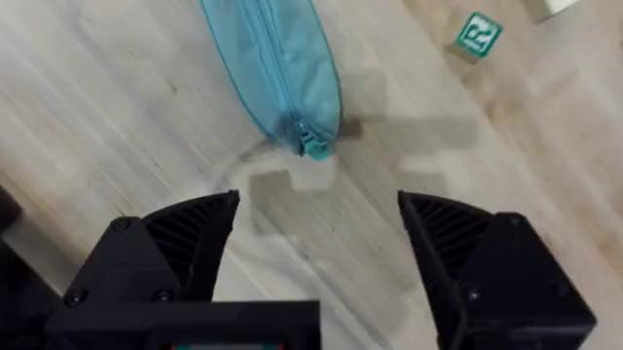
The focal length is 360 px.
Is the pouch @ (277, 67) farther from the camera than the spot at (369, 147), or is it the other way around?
Probably the spot at (369, 147).
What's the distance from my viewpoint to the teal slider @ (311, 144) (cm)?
Roughly 26.7 cm.
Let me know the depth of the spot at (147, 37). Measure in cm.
Around 32.5 cm.
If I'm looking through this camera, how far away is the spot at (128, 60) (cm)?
32.8 cm.
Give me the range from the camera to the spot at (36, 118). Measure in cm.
The camera is 33.7 cm from the spot at (36, 118).
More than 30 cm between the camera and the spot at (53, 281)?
yes
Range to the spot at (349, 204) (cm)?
About 35.0 cm from the camera.
